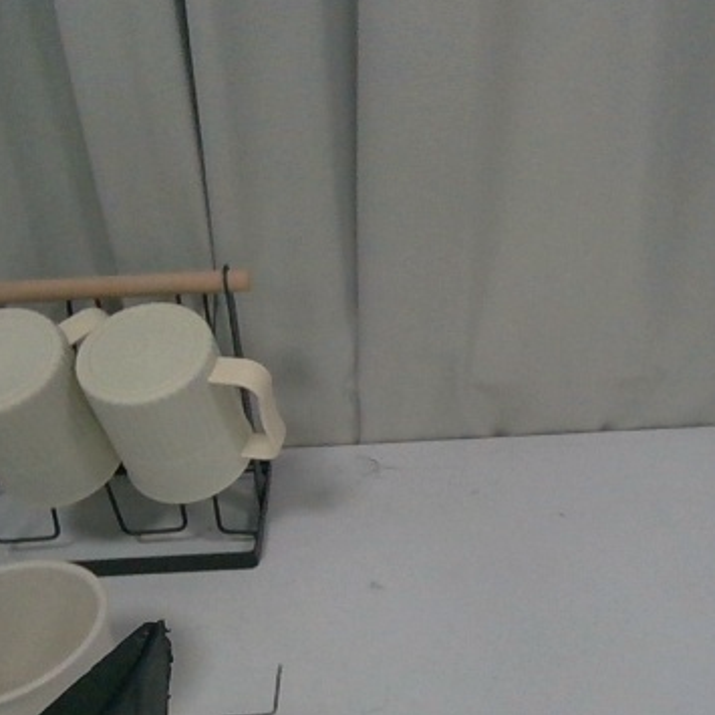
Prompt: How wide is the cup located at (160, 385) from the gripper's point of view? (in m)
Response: around 0.085 m

